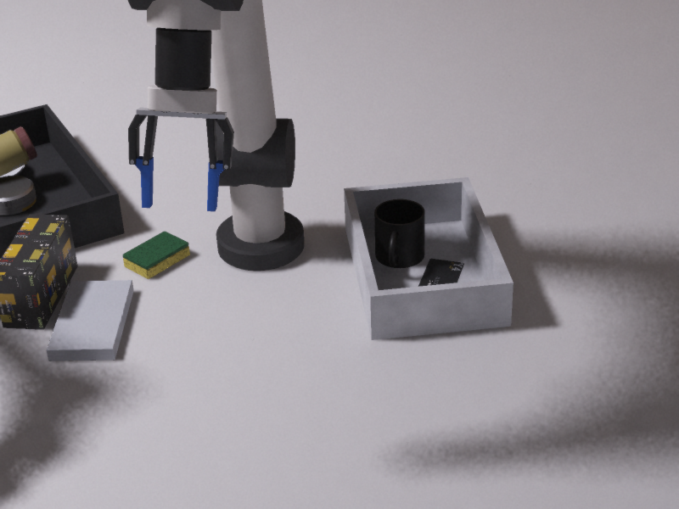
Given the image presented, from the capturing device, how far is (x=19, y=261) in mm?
1711

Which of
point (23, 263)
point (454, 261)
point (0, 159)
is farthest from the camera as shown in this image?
point (0, 159)

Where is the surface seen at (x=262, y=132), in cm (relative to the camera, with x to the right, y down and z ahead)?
(-11.1, -17.6, 173.0)

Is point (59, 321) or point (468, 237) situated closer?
point (59, 321)

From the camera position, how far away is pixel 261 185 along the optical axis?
5.860 feet

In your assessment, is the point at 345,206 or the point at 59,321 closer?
the point at 59,321

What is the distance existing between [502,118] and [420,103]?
16.7 cm

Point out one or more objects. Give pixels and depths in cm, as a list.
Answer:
- box (36, 271): 169.1 cm
- sponge (156, 254): 184.3 cm

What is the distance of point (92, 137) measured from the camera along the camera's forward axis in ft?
7.316

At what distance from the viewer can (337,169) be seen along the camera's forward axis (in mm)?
2098

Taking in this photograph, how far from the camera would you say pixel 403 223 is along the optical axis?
6.130 ft

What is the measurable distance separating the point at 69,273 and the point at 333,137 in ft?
1.961

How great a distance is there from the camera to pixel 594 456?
1.472 meters

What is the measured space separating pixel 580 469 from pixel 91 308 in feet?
2.409

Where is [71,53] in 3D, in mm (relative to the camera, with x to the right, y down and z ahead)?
(-573, -431, 2563)

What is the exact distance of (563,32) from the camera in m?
2.564

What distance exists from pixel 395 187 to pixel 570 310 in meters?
0.346

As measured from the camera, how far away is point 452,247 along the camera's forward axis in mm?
1871
